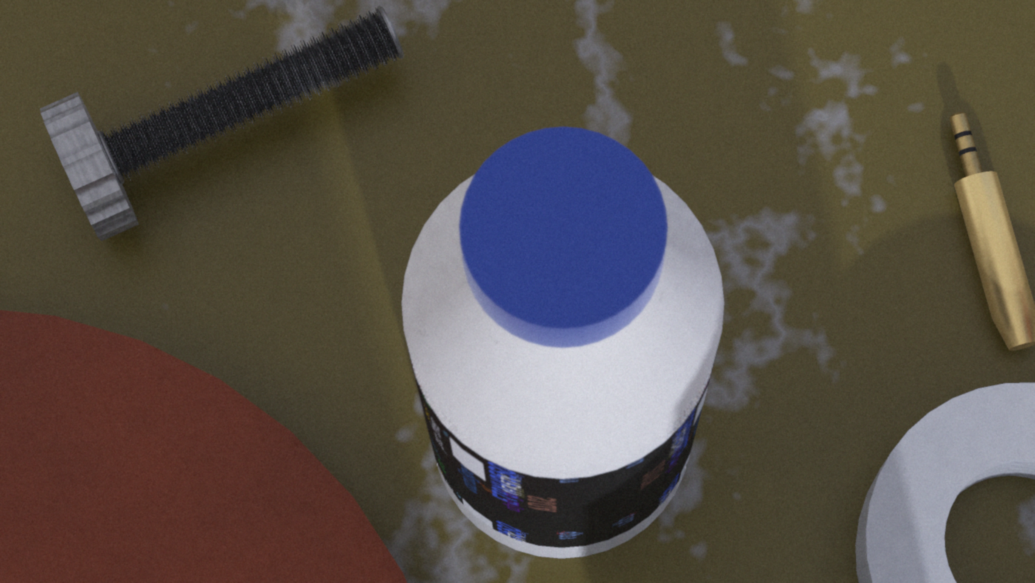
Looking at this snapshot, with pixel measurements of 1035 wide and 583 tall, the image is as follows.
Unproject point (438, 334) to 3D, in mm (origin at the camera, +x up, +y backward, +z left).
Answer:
(-7, -432, 12)

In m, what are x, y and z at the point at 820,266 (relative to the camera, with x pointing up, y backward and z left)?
(0.005, -0.558, -0.061)

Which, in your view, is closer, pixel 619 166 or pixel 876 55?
pixel 619 166

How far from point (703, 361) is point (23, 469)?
0.16 meters

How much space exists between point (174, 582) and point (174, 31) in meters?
0.12

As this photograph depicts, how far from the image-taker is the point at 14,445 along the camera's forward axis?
0.54 metres

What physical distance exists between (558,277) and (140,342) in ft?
0.53

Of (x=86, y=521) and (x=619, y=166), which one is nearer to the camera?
(x=619, y=166)

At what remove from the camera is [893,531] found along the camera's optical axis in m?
0.53

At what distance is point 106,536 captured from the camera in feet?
1.77

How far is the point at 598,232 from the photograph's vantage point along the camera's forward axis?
0.40 metres

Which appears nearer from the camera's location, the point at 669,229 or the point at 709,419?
the point at 669,229

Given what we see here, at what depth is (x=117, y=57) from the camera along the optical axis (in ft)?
1.87

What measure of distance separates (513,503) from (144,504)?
0.09 meters

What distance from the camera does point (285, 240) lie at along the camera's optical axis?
1.842 feet

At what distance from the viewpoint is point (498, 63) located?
569mm

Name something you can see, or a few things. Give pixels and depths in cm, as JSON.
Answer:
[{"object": "bottle", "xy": [562, 341], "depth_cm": 40.3}, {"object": "plug", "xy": [993, 243], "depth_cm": 55.0}]

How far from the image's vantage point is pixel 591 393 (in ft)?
1.39
